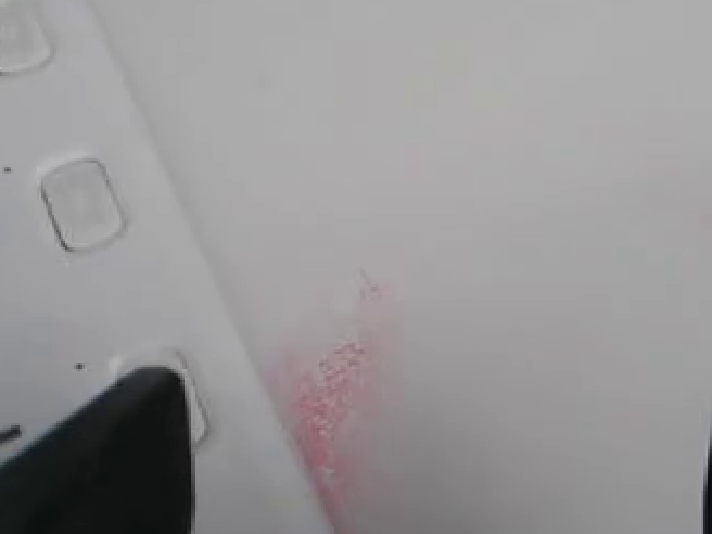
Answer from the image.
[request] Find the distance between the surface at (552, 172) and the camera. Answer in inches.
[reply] 8.8 in
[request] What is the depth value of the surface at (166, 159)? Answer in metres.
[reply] 0.233 m
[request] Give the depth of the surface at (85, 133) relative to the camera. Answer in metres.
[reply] 0.207 m
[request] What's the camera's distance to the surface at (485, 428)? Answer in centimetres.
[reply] 20.2 cm
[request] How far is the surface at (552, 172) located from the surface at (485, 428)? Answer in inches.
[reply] 2.2 in
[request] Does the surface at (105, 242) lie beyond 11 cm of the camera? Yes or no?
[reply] Yes
